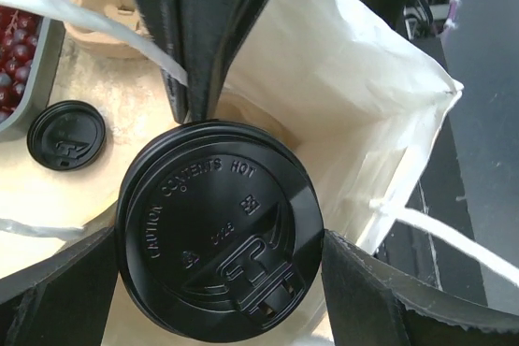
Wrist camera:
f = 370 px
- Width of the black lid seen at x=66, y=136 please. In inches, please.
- 3.7 inches
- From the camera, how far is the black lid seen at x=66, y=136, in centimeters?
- 44.5 centimeters
